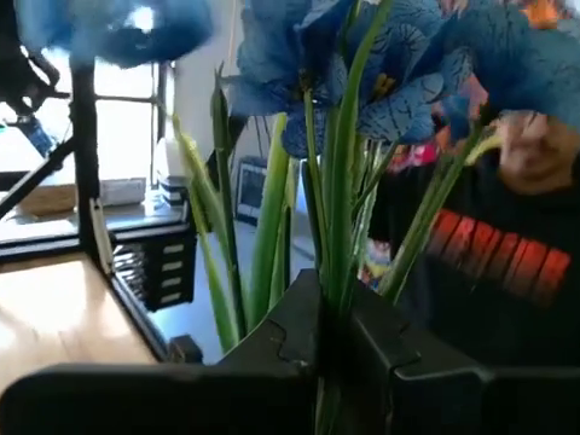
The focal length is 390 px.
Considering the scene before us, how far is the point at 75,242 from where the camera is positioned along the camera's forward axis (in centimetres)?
78.3

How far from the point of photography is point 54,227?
0.826m

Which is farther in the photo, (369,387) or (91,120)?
(91,120)

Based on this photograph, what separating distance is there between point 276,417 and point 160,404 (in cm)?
1.1

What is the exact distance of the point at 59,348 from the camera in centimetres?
52.4

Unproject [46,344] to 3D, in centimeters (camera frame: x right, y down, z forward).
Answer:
(-33.3, 17.4, 52.8)

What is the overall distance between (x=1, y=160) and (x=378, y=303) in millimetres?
1270

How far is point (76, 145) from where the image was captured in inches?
27.57

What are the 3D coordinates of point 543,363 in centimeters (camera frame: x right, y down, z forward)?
(34.0, 19.5, 51.8)

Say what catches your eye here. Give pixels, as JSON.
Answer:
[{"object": "dark shirt", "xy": [504, 261]}]

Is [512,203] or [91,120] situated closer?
[512,203]

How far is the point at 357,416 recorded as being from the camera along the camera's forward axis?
0.249ft

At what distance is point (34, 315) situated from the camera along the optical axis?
0.582m

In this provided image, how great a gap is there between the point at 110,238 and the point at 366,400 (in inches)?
31.04

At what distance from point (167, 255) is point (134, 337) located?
1.121ft

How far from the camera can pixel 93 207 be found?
752 millimetres

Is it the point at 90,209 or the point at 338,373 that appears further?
the point at 90,209

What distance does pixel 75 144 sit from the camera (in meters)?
0.698
